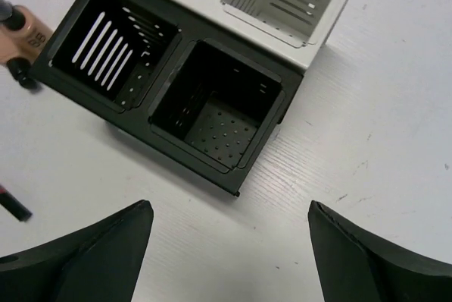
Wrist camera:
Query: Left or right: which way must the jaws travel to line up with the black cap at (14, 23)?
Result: Left
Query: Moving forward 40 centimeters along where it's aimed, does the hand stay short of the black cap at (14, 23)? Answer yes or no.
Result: No
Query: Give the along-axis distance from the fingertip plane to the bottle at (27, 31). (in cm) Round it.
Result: 23 centimeters
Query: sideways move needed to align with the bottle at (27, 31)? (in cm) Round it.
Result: 23 centimeters left
